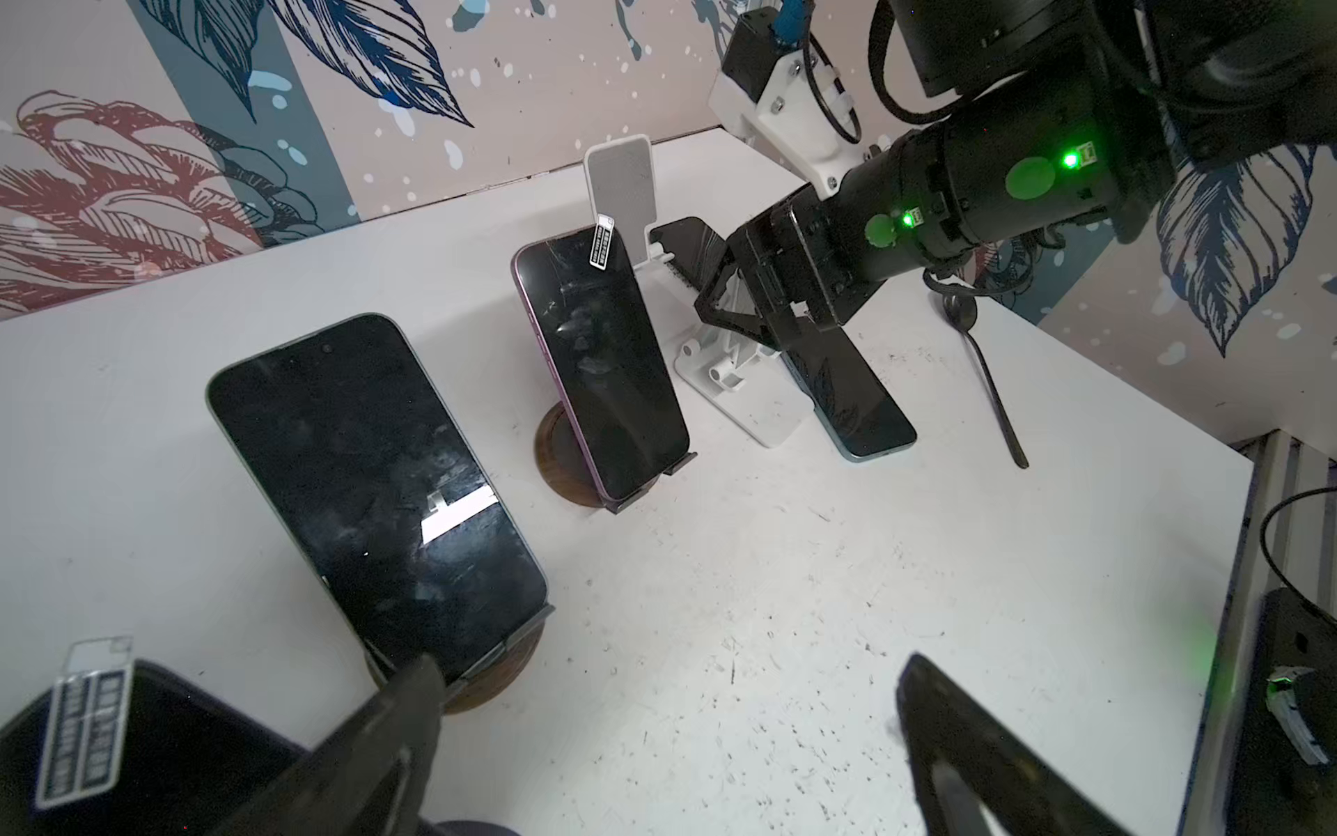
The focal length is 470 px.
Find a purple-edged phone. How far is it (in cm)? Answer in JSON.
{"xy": [587, 306], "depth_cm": 26.9}
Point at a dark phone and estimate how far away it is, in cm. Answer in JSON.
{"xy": [331, 413], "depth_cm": 19.1}
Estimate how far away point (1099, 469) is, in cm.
39.8
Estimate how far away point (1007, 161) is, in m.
0.180
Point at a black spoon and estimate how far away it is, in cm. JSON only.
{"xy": [958, 306], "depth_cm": 49.4}
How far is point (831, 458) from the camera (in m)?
0.368
